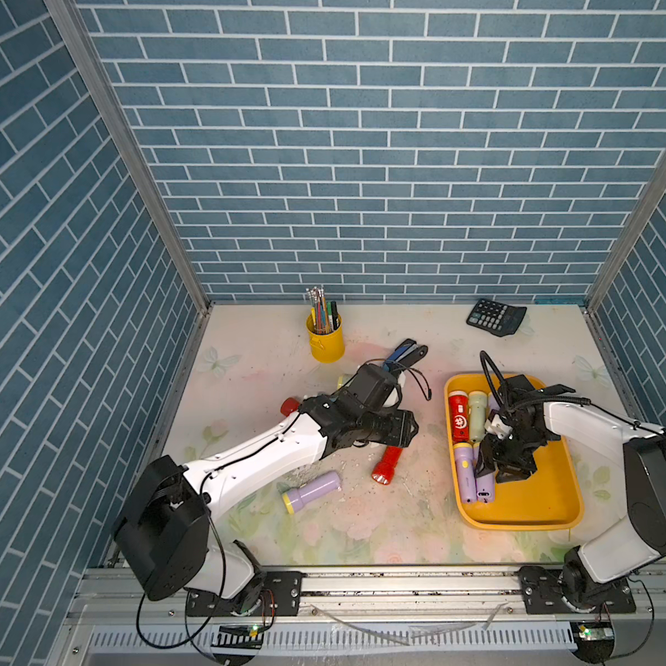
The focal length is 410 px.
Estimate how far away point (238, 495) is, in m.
0.486
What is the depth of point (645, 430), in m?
0.517
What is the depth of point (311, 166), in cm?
95.4
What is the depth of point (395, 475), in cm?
89.6
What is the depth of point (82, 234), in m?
0.782
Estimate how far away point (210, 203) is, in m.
1.026
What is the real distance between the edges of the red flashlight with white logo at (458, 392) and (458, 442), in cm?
12.4
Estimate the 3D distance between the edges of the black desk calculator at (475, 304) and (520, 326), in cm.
14.5
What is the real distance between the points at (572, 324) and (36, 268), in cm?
126.1
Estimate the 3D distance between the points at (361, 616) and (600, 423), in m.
0.540
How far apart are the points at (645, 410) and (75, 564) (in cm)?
129.1
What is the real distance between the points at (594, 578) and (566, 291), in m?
0.850
